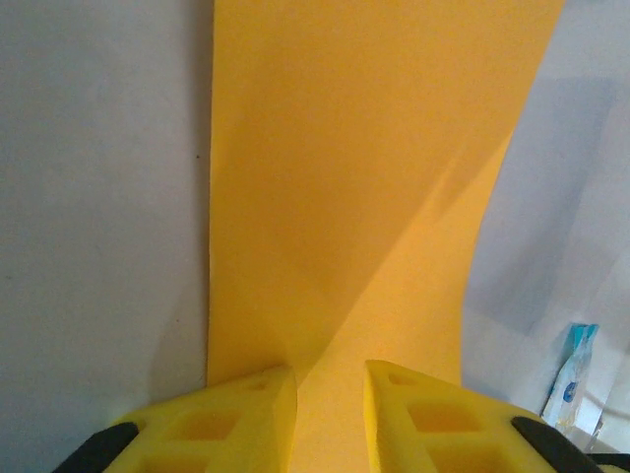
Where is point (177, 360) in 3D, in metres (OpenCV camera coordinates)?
(-0.026, 0.023, 0.072)

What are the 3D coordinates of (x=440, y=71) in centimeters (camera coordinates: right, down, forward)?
(3.1, -4.1, 9.5)

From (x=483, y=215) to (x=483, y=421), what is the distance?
3.33 inches

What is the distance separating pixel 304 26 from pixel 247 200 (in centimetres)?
3.2

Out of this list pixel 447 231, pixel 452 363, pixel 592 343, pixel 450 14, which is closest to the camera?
pixel 450 14

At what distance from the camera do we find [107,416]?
66 millimetres

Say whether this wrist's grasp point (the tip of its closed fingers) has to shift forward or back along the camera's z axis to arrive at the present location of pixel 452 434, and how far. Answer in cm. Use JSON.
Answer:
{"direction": "back", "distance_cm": 3.4}

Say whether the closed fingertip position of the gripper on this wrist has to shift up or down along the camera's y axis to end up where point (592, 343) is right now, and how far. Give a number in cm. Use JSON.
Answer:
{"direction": "down", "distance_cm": 5.4}

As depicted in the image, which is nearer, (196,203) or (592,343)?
(196,203)

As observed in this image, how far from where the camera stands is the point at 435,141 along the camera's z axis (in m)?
0.102

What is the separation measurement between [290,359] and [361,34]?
0.236ft

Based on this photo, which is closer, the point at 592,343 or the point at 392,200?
the point at 392,200

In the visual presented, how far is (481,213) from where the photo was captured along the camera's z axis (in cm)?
13.1

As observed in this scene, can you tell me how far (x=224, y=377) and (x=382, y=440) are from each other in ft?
0.110

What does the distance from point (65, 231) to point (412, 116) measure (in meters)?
0.076

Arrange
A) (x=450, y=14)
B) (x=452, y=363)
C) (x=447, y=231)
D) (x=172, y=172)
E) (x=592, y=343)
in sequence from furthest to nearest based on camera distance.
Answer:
(x=592, y=343)
(x=452, y=363)
(x=447, y=231)
(x=450, y=14)
(x=172, y=172)

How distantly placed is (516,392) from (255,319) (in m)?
0.206

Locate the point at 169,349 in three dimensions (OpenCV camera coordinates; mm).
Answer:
(-27, 21, 70)

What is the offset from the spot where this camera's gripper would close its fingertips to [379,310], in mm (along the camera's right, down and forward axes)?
(16, -14, 15)

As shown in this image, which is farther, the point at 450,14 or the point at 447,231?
the point at 447,231

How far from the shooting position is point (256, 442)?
6.0cm

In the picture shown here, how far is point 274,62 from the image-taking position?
0.066 m

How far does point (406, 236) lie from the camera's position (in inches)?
4.19

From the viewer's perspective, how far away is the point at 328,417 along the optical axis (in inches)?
4.24

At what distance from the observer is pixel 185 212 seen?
6.4 cm

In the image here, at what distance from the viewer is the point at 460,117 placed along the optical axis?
0.348 feet

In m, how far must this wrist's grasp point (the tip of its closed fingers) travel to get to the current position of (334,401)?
0.018
